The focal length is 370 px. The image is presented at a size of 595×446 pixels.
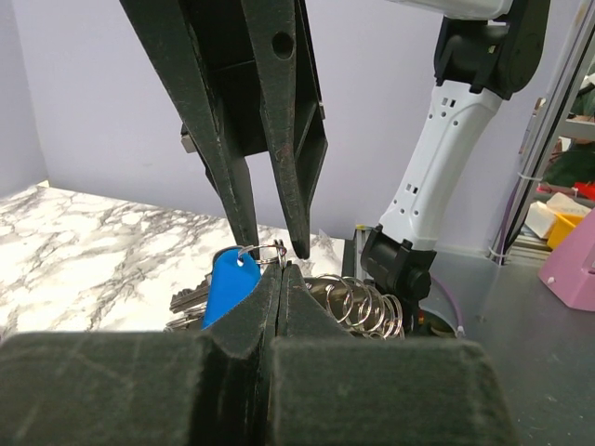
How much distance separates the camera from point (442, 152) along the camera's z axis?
0.413 meters

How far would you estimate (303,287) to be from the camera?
11.6cm

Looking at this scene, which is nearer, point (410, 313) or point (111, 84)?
point (410, 313)

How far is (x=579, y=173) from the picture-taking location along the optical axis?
1218 mm

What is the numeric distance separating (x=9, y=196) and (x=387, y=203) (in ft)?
2.610

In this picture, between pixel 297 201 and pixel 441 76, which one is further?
pixel 441 76

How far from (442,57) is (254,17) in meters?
0.340

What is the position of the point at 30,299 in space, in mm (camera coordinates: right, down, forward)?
(-371, 99, 495)

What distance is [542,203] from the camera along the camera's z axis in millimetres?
895

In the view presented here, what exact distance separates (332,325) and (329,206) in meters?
0.713

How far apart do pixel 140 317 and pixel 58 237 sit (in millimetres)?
280

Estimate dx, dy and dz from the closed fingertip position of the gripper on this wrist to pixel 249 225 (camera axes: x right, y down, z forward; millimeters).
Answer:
(-15, -20, 4)

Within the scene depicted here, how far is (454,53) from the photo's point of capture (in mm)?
389

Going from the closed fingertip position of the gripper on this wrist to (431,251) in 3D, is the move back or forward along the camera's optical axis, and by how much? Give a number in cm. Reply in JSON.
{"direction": "forward", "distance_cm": 30.9}

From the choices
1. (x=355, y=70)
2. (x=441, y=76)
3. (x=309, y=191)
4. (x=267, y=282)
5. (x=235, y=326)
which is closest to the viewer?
(x=235, y=326)

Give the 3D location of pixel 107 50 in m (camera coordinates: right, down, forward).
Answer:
(-0.386, -0.354, 0.721)

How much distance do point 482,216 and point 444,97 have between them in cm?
41.7

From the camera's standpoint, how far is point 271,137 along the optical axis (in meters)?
0.139

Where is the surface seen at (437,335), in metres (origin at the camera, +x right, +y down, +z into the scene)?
(0.202, 0.159, 0.532)

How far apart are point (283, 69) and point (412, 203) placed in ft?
1.103

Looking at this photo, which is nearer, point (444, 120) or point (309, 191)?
point (309, 191)

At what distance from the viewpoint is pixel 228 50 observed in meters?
0.158

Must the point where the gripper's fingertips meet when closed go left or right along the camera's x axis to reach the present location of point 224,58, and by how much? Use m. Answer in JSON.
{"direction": "left", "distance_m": 0.027}

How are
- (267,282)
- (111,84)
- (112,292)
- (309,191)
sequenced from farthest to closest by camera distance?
(111,84) → (112,292) → (309,191) → (267,282)

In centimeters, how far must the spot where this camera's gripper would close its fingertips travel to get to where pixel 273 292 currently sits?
3.8

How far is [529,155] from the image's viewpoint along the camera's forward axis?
665 mm

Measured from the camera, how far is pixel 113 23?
0.698 meters
